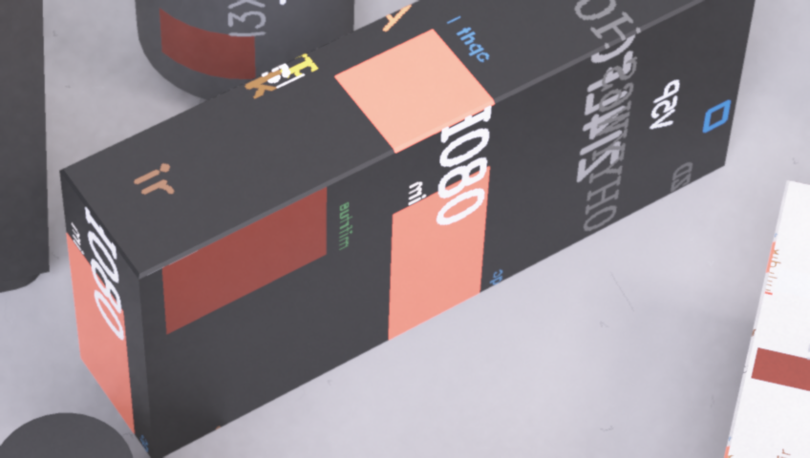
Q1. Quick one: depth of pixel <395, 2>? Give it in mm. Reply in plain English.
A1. Estimated at 837 millimetres.

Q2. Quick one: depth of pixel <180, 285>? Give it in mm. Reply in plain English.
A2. Estimated at 687 millimetres.

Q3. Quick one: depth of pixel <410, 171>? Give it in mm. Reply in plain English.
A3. Estimated at 710 millimetres.

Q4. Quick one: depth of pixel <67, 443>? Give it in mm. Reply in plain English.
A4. Estimated at 602 millimetres.

